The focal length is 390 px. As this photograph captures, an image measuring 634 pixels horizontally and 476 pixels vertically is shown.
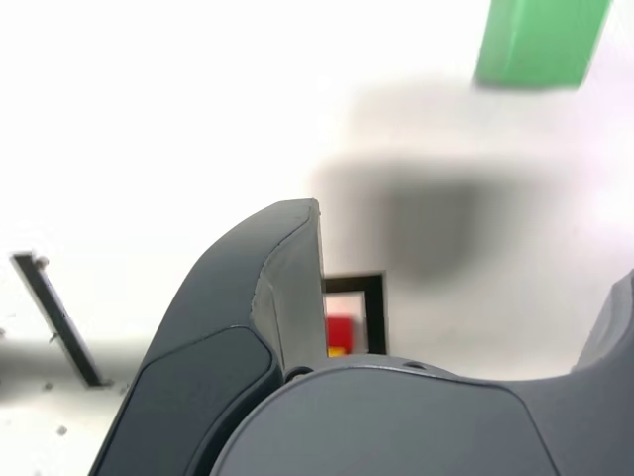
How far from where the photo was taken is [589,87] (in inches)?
8.53

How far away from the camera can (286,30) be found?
0.700ft

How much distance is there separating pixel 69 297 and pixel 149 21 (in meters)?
0.226

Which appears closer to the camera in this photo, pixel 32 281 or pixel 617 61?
pixel 617 61

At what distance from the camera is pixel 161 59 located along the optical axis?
0.225m

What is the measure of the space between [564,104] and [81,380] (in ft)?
1.463

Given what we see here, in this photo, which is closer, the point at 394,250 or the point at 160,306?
the point at 394,250

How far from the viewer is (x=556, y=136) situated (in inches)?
9.08

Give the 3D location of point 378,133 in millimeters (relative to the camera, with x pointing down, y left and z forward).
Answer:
(-64, -40, 237)

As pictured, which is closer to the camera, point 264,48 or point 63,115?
point 264,48

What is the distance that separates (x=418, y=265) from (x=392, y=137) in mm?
96

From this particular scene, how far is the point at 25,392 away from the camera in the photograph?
377 millimetres

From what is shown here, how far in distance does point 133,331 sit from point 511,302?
30.8cm

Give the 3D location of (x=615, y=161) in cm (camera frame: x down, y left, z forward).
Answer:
(-4.8, -18.5, 23.5)

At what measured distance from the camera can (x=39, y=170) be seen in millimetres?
265

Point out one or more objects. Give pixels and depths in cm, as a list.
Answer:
- green cube (540,42): 17.1 cm

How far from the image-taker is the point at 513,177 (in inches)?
9.63

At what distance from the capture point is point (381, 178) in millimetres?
251
